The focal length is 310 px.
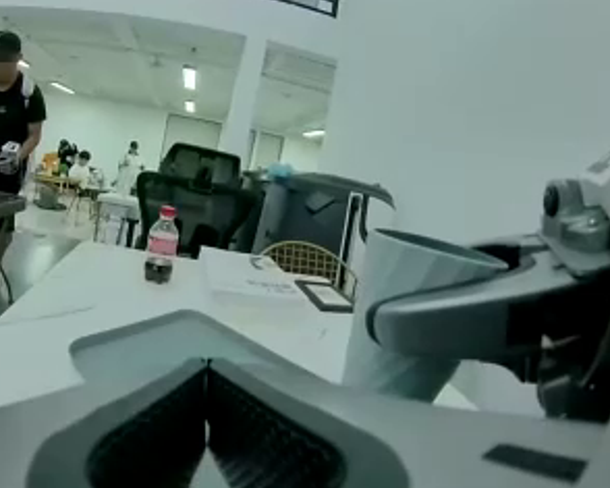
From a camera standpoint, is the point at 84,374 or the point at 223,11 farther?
the point at 223,11

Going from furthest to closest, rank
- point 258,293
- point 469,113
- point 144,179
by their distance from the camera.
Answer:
1. point 469,113
2. point 144,179
3. point 258,293

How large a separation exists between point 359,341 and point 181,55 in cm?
435.1

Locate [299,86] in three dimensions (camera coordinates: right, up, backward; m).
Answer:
(0.018, 2.124, -4.021)

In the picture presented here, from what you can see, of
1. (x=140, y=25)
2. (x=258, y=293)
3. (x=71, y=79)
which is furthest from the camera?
(x=71, y=79)

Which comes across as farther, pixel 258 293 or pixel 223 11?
pixel 223 11

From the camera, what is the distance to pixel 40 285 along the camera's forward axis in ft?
1.35

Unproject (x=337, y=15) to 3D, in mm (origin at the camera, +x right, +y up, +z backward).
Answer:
(492, 2417, -2987)

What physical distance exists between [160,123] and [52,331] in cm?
523.2

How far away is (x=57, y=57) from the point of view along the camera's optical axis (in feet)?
10.93

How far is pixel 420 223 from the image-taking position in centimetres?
176.9

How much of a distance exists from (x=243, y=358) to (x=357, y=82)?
8.825 ft

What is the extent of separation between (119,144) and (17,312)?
5.19 metres

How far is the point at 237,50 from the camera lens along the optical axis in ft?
10.23

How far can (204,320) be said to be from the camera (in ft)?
1.63

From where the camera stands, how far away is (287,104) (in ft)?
15.67

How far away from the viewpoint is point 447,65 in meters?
1.64

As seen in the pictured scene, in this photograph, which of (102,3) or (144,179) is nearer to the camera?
(144,179)

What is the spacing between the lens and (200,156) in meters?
1.17

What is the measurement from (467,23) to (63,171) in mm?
5239

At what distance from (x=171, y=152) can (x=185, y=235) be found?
1.368 ft

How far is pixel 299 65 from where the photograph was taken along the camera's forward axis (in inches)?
127.64

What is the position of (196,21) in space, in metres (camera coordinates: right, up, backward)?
(-0.914, 2.129, -2.425)
